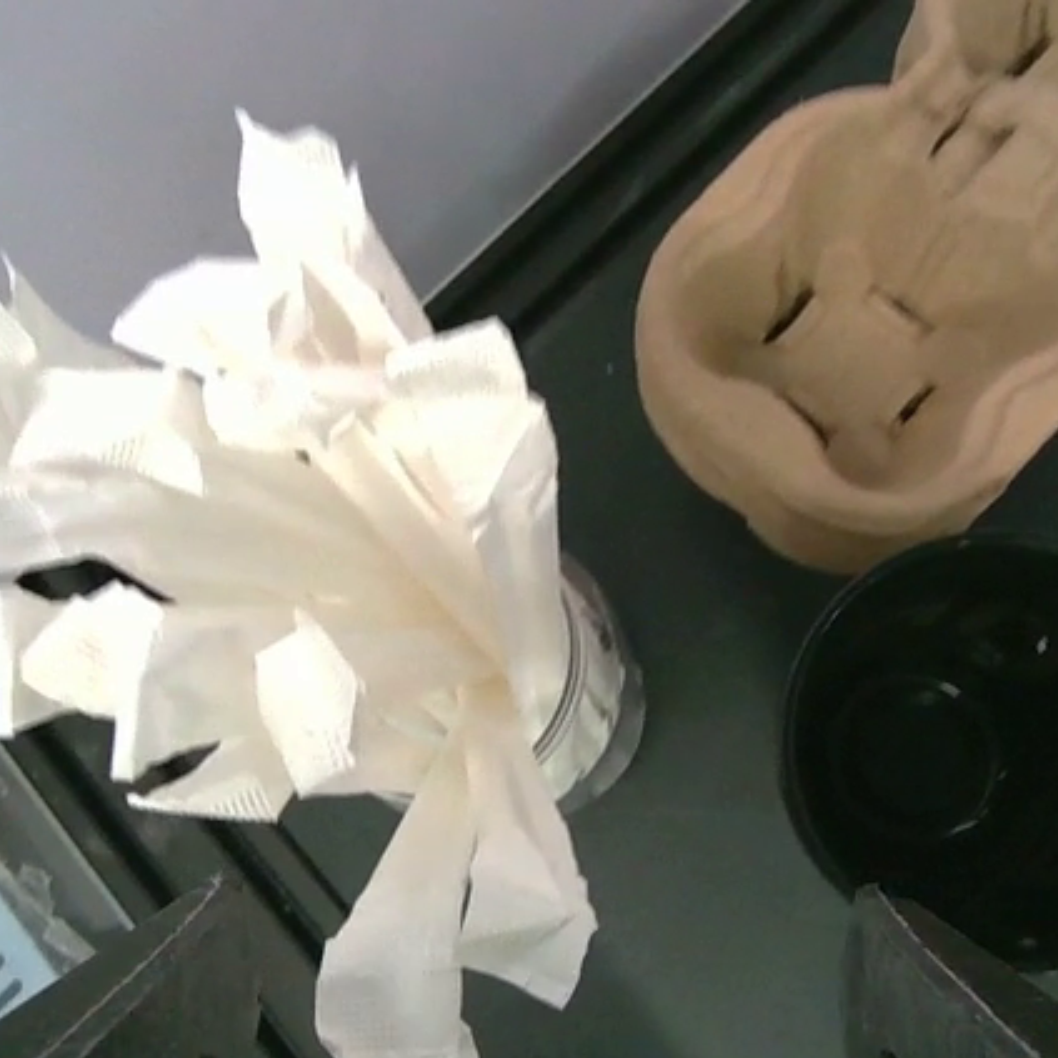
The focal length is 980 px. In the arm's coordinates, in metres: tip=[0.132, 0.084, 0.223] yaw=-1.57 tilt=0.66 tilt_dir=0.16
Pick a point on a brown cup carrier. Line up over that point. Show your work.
Brown cup carrier: at (884, 306)
Where the gripper would land: (577, 919)
Error right in the image ≈ 0.073 m
Error up in the image ≈ 0.154 m
Image right, in the arm's axes = (cos(yaw), sin(yaw)) = (cos(-1.57), sin(-1.57)) = (0.001, -1.000)
Image up, in the arm's axes = (-sin(yaw), cos(yaw)) = (1.000, 0.001)
Move = error right × image right + error up × image up = 0.073 × (0.001, -1.000) + 0.154 × (1.000, 0.001) = (0.154, -0.073) m
Target = tip + move = (0.132, 0.084) + (0.154, -0.073) = (0.286, 0.011) m
Distance to move = √(0.154² + (-0.073)²) = 0.170 m
Lined up before the move (within 0.02 m)? 0.170 ≥ 0.02, so no
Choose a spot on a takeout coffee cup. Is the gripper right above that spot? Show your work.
Takeout coffee cup: at (1011, 756)
Where the gripper would land: (577, 919)
Error right in the image ≈ 0.104 m
Error up in the image ≈ 0.028 m
Image right, in the arm's axes = (cos(yaw), sin(yaw)) = (cos(-1.57), sin(-1.57)) = (0.001, -1.000)
Image up, in the arm's axes = (-sin(yaw), cos(yaw)) = (1.000, 0.001)
Move = error right × image right + error up × image up = 0.104 × (0.001, -1.000) + 0.028 × (1.000, 0.001) = (0.028, -0.104) m
Target = tip + move = (0.132, 0.084) + (0.028, -0.104) = (0.160, -0.020) m
Distance to move = √(0.028² + (-0.104)²) = 0.108 m
Lined up (within 0.02 m)? 0.108 ≥ 0.02, so no
